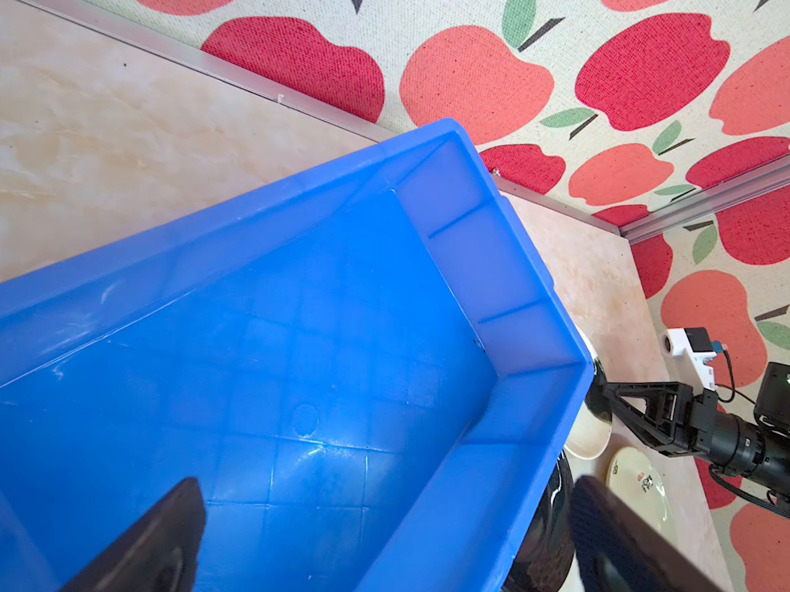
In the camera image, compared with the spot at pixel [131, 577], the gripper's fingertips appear higher.
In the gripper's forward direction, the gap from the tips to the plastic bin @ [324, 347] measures 0.184 metres.
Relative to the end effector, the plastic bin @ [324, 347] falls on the left.
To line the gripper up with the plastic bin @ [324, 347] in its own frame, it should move 0.046 metres left and 0.098 metres down.
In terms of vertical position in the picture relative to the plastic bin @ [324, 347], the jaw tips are further down.
